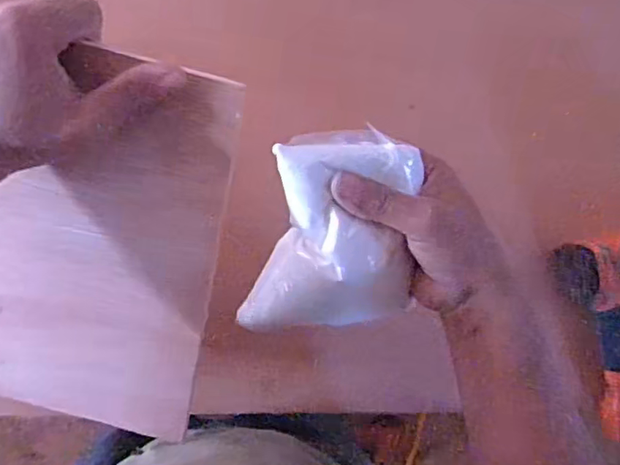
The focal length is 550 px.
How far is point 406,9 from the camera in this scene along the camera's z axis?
541mm

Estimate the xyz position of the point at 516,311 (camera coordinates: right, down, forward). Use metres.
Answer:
(0.216, 0.081, 0.560)

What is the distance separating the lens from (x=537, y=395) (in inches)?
21.69

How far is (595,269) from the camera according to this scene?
0.489 meters

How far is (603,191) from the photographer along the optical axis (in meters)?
0.480

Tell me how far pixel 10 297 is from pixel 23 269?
28 mm

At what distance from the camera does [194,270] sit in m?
0.385

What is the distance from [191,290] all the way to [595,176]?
368 mm

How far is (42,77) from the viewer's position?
30.3cm

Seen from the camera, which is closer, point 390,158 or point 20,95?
point 20,95

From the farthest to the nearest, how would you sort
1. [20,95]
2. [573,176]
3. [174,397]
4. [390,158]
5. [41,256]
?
[573,176]
[174,397]
[41,256]
[390,158]
[20,95]

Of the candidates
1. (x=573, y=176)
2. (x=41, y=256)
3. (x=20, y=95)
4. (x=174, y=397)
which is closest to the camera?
(x=20, y=95)

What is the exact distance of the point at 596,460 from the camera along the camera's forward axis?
522 mm

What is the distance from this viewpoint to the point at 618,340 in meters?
0.508

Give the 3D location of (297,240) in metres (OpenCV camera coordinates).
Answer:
(-0.006, 0.005, 0.366)

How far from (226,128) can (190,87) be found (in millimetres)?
31

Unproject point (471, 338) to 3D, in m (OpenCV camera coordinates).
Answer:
(0.176, 0.113, 0.587)

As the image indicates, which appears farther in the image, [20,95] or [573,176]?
[573,176]

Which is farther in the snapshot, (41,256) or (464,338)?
(464,338)

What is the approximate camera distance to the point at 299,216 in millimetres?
347

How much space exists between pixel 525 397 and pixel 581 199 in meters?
0.212

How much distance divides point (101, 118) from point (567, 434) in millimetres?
503

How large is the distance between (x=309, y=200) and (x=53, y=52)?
163 mm
